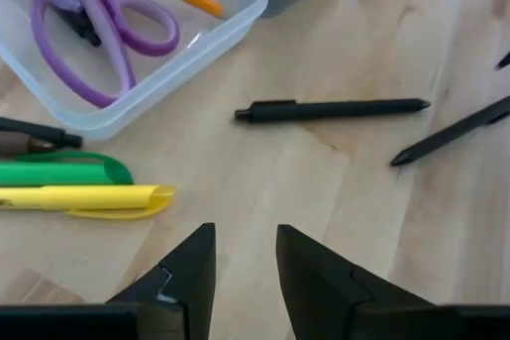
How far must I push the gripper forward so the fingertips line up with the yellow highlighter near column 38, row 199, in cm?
4.1
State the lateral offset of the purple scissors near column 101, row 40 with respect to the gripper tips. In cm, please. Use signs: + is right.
-7.4
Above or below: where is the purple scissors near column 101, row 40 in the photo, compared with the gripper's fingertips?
above
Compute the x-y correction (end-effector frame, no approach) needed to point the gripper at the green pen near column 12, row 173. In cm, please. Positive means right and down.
[-10.6, -0.8]
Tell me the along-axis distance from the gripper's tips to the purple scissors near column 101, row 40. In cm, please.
9.2
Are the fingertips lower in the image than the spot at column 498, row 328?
no
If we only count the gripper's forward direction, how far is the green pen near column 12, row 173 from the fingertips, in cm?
4.4
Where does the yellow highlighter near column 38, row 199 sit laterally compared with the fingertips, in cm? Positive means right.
-9.4
